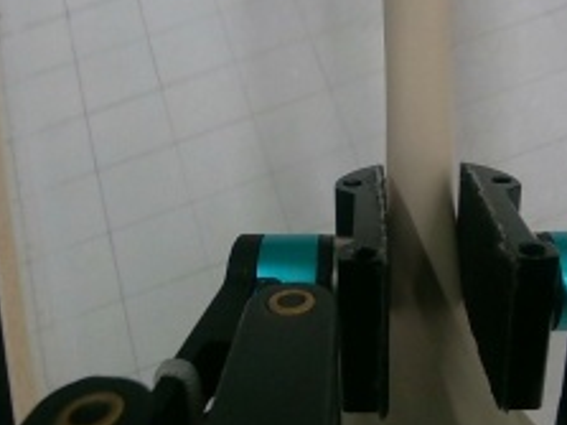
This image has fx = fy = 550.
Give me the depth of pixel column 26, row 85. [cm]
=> Maybe 18.3 centimetres.
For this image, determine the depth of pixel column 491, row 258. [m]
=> It's 0.082 metres away.
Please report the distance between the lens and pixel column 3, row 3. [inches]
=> Roughly 7.7 inches.
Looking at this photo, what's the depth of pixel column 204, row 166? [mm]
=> Its depth is about 162 millimetres.
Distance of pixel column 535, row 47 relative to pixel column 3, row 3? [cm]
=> Somewhere around 17.3 centimetres.
